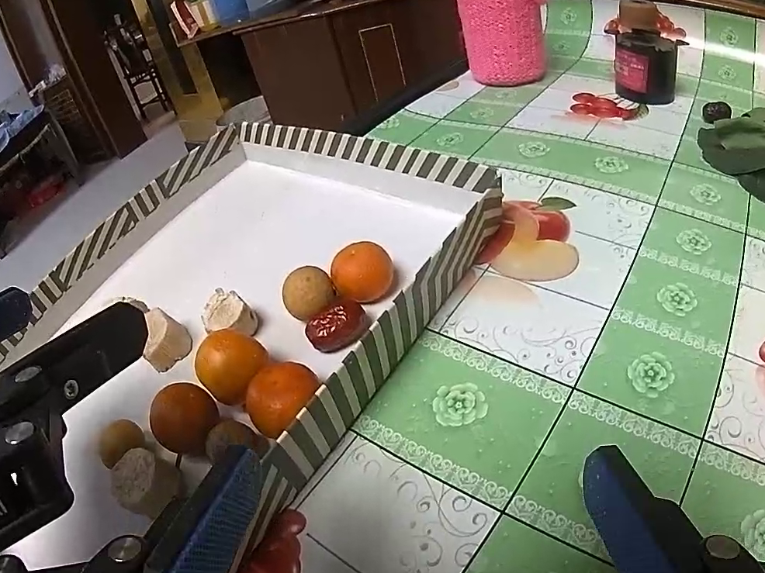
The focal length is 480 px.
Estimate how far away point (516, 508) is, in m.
0.158
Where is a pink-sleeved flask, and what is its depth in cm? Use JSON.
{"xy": [497, 13], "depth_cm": 35.6}
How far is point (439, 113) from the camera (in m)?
0.392
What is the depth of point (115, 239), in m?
0.277
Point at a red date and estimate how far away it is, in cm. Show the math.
Pixel: (336, 325)
Edges: (312, 344), (363, 308)
Size in the image = √((363 − 312)² + (344 − 308)²) = 62 px
Physical size ≈ 2.9 cm
Depth = focal length × physical size ÷ size in the image = 480 × 2.9 ÷ 62 = 22.5 cm
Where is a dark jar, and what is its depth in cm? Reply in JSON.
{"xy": [645, 56], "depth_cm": 32.4}
